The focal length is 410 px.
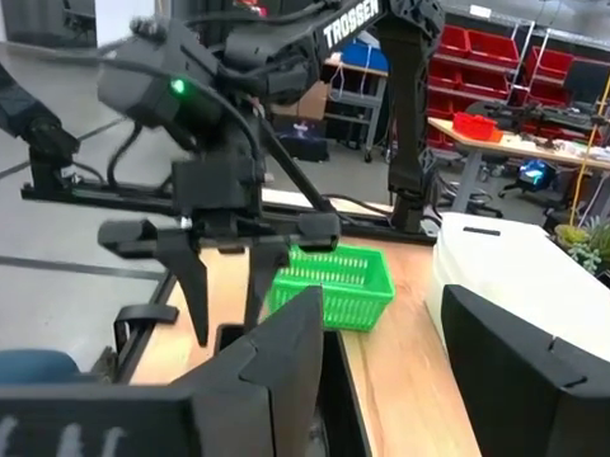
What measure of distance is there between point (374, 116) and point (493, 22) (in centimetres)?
147.3

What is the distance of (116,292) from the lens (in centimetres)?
181.1

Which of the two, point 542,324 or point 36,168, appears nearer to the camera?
point 542,324

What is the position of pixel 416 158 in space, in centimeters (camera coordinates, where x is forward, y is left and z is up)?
(64.7, -17.9, 11.3)

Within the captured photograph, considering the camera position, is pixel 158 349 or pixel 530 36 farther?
pixel 530 36

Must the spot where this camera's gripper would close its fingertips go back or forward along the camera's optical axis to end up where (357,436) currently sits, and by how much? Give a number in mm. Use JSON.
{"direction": "forward", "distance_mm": 184}

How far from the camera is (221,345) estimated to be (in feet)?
1.189

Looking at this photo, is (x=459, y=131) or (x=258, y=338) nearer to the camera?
(x=258, y=338)

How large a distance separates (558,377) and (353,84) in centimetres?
412.9

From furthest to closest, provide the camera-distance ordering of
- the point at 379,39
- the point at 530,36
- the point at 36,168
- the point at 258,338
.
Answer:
1. the point at 530,36
2. the point at 36,168
3. the point at 379,39
4. the point at 258,338

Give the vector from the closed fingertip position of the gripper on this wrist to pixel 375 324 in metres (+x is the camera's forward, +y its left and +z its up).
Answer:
(0.394, -0.067, -0.099)

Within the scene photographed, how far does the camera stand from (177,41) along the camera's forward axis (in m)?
0.297

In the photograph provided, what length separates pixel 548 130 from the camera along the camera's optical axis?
3.281m

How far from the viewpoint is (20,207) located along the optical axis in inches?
95.18

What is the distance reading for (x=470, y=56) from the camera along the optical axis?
148.39 inches

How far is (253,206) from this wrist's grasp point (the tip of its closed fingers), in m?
0.220

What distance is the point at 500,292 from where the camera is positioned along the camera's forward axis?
380mm

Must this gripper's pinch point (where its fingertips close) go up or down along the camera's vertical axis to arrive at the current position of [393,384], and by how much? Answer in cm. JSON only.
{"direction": "down", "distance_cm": 14.1}

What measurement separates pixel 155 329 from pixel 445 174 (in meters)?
3.908

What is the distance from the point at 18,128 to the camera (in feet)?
2.060

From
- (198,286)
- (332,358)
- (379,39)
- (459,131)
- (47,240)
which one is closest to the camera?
(198,286)

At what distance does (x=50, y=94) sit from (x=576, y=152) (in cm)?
411.1

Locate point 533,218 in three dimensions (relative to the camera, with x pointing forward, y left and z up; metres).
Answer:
(3.365, -1.962, 0.082)

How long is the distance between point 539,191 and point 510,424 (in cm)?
427.9

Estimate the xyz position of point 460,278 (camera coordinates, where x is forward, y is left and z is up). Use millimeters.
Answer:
(444, -174, -56)

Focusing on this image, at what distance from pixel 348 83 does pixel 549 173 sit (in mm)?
2061

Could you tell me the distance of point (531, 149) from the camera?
2334 mm
